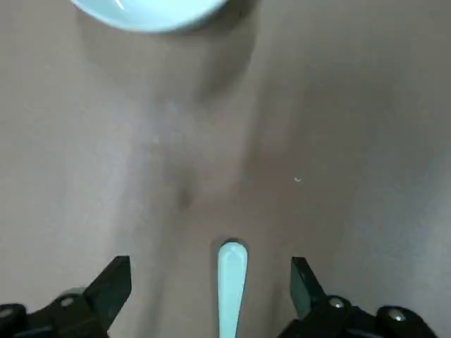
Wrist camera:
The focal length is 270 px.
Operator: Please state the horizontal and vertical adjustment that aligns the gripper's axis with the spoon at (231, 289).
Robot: 1.1 cm right; 4.4 cm down
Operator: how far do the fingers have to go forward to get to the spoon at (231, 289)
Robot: ~4.7 cm
